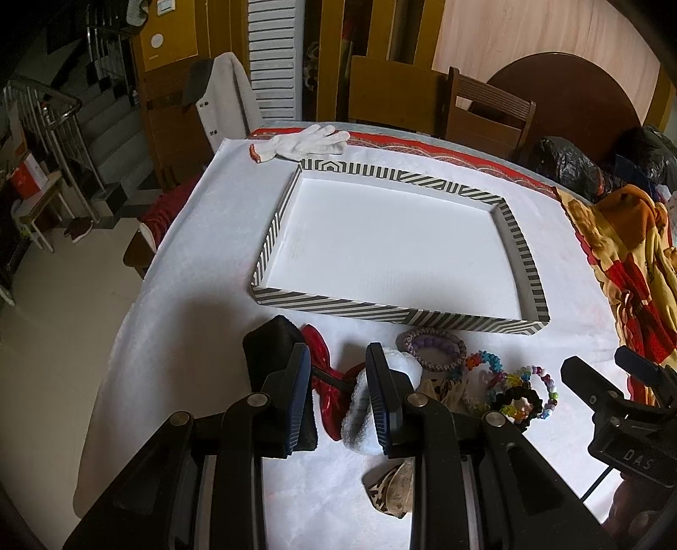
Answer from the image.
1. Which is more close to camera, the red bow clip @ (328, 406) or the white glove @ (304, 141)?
red bow clip
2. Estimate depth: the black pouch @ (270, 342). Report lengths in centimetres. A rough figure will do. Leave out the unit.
19
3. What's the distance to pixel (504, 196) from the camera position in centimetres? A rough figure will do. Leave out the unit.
42
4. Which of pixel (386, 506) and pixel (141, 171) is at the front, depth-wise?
pixel (386, 506)
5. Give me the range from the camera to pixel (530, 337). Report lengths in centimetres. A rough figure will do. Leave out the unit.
25
